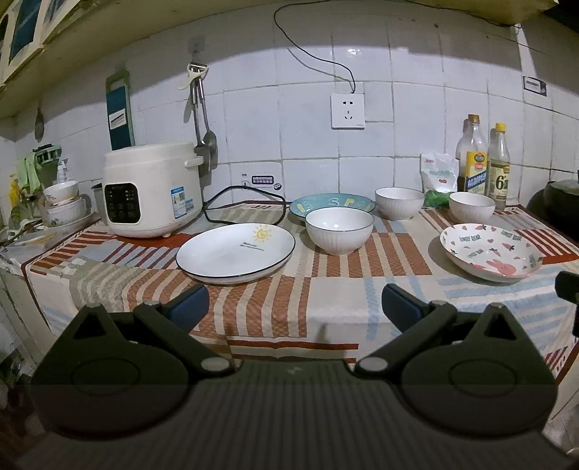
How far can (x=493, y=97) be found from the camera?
0.550m

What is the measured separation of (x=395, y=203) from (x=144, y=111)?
0.766 metres

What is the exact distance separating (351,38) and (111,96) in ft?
2.485

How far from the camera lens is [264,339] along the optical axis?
1.103ft

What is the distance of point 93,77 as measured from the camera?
67.0 cm

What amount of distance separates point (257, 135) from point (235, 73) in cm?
19.1

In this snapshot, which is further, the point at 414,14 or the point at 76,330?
the point at 414,14

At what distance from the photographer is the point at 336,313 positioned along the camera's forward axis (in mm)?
319

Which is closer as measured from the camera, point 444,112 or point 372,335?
point 372,335

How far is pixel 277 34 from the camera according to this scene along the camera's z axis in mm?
587

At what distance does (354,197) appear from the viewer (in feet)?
2.217

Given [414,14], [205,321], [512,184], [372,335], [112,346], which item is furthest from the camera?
[512,184]

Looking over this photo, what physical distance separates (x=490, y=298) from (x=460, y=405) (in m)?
0.355

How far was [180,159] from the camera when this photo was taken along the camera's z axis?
56.3 cm

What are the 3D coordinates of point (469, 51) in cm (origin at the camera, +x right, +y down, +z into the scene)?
(49.8, -48.1, 51.6)

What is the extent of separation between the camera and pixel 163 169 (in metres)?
0.515

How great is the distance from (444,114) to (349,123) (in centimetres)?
27.1

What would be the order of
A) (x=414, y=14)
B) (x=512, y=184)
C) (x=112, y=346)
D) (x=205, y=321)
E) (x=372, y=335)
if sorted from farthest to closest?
(x=512, y=184), (x=414, y=14), (x=205, y=321), (x=372, y=335), (x=112, y=346)

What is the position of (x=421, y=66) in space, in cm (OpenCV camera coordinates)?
(34.0, -41.4, 56.5)

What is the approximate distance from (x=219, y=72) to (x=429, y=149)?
0.607 meters

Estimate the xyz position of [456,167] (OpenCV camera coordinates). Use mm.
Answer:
(443, -152, 623)

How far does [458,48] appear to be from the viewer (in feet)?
1.711

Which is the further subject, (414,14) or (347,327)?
(414,14)
